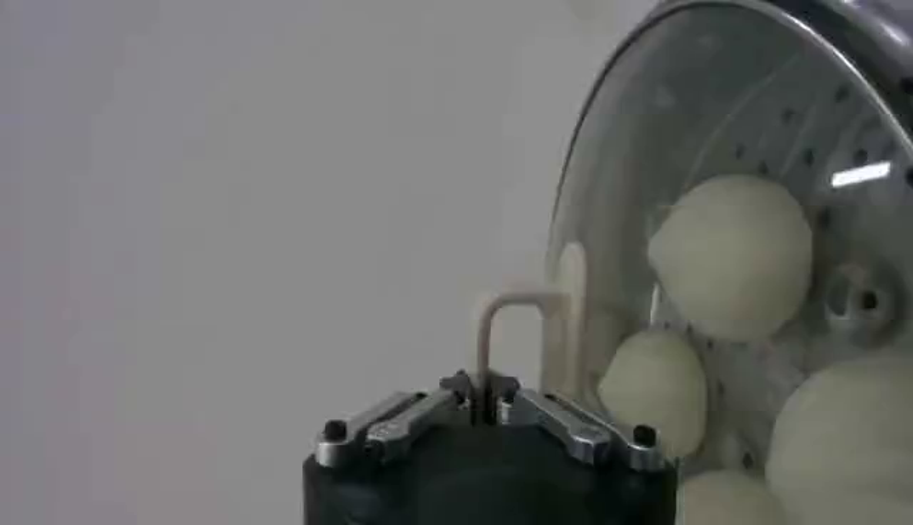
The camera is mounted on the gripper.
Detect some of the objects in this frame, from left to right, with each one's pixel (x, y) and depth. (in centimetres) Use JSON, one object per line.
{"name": "white steamed bun", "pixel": [656, 380], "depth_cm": 26.0}
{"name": "white steamed bun", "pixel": [733, 254], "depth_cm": 18.8}
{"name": "white steamed bun", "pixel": [845, 435], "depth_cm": 12.5}

